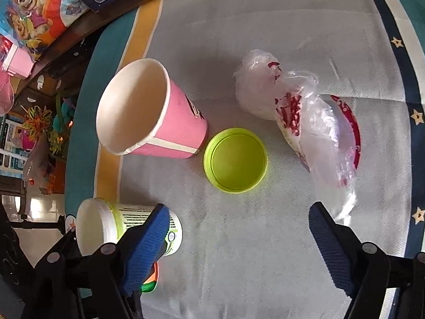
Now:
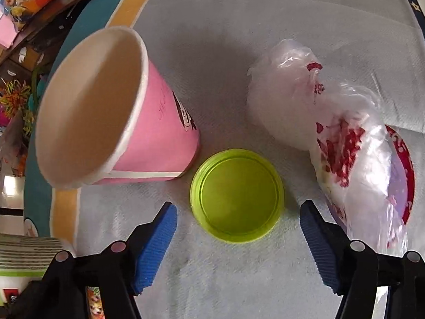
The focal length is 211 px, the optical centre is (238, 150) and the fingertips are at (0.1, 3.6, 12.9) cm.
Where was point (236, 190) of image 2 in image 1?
[234, 156]
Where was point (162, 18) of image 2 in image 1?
[169, 42]
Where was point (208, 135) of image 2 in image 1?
[212, 121]
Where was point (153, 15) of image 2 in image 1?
[161, 41]
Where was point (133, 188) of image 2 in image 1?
[163, 163]
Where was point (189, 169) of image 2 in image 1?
[201, 147]
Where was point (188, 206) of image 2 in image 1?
[202, 172]
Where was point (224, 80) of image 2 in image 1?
[220, 83]
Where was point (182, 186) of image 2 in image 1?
[197, 160]
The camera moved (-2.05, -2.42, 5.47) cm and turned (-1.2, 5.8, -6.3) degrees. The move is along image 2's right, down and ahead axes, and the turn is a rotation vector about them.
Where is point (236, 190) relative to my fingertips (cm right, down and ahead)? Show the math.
In image 1: (234, 156)
Lens distortion: small
Without the rotation = (234, 156) rotated by (1.2, -5.8, 6.3) degrees = (212, 150)
Parallax in y = 150 - 190 = -40 px
Pixels from centre = 150 - 150 = 0 px
Depth = (focal length · move down - pixels from centre · move ahead) / parallax = (211 · (-2.42) - 0 · 5.47) / (-40) = (-510.62 - 0) / (-40) = -510.62 / (-40) = 12.8 cm
Right of the camera = (x - centre x) · depth / focal length = (236 - 238) · 12.8 / 211 = -0.1 cm
Down from the camera = (y - centre y) · depth / focal length = (190 - 150) · 12.8 / 211 = 2.4 cm
From the fingertips = (right, down, depth) - fingertips = (-0.1, 2.4, 12.8) - (0.1, 3.6, 12.9) = (-0.2, -1.2, -0.1) cm
Is that point where the fingertips would close? maybe
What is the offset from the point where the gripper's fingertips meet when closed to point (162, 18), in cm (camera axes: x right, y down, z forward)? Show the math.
In image 1: (169, 42)
Lens distortion: too large to triangulate
Depth by eye ≈ 17.3 cm
Right of the camera ≈ -7.8 cm
Down from the camera ≈ -13.4 cm
From the fingertips = (right, down, depth) - fingertips = (-7.8, -13.4, 17.3) - (0.1, 3.6, 12.9) = (-7.9, -17.0, 4.4) cm
Is that point where the fingertips would close? no
